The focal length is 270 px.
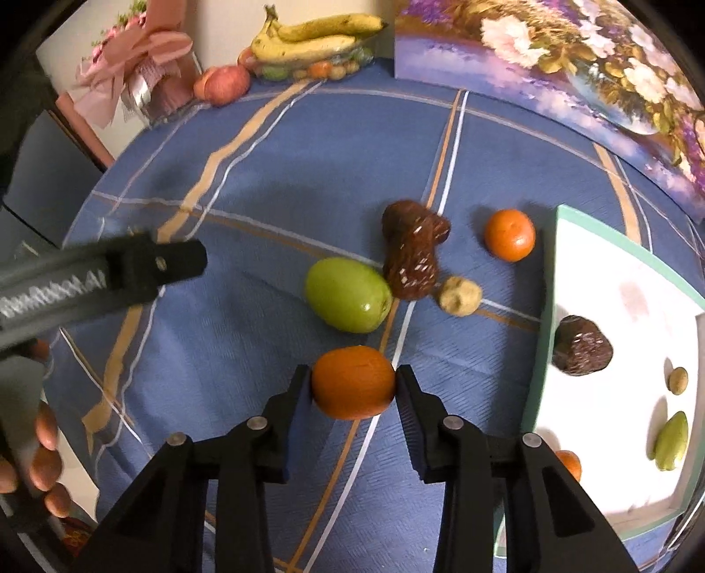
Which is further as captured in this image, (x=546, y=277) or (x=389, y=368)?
(x=546, y=277)

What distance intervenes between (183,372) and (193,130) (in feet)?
1.178

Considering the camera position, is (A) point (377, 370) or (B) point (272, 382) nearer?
(A) point (377, 370)

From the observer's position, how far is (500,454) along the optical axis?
63 millimetres

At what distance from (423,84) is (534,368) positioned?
351 mm

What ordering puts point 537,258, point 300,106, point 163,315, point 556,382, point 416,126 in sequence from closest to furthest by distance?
point 556,382 → point 537,258 → point 163,315 → point 416,126 → point 300,106

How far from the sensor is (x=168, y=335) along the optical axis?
179 mm

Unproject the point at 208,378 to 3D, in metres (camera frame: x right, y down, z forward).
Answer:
(-0.099, 0.053, 0.163)

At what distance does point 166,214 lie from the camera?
0.752 ft

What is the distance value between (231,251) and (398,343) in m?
0.144

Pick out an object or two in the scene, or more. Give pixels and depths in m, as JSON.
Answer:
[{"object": "cloth", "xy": [273, 185], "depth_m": 0.215}, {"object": "green fruit", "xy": [347, 301], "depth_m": 0.138}, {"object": "orange", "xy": [352, 382], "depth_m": 0.102}]

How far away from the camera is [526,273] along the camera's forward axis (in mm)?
159

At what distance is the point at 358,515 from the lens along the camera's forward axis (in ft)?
0.402

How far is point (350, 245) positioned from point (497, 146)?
0.594ft

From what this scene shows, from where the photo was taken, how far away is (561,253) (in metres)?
0.158

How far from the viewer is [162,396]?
16.2cm

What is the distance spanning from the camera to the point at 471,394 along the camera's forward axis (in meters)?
0.140

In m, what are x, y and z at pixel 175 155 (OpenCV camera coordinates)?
(-0.248, -0.207, 0.278)
